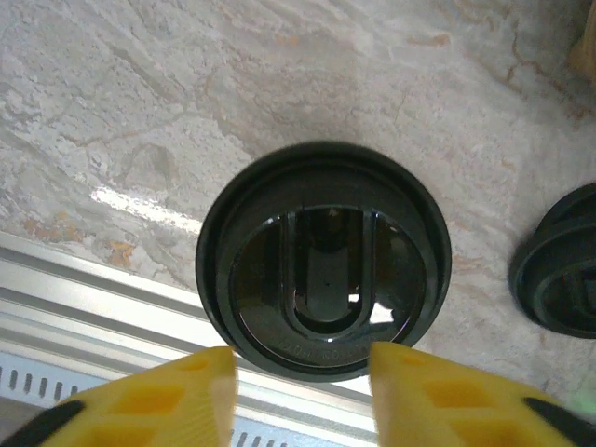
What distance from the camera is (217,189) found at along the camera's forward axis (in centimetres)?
23.0

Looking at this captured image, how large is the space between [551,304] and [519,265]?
0.030 m

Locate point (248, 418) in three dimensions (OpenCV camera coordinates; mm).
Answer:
(-39, 150, 278)

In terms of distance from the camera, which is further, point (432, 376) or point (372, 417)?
point (372, 417)

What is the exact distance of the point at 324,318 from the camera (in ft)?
0.385

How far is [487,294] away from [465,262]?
31mm

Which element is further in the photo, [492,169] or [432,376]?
[492,169]

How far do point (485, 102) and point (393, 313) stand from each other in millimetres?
163

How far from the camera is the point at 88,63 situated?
208mm

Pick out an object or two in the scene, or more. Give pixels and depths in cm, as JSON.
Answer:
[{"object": "black lid", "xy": [322, 262], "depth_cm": 11.2}, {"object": "aluminium rail", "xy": [112, 307], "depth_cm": 25.3}]

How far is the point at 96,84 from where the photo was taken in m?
0.212

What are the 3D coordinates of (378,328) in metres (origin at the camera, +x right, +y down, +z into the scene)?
(0.026, 0.034, 0.120)

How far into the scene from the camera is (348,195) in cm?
10.8

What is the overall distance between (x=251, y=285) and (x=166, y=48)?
16.3 cm

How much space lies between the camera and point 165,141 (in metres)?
0.221

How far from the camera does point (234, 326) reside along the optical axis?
12.1 centimetres

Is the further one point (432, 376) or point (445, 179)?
point (445, 179)

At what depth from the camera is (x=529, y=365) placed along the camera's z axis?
26.7 centimetres
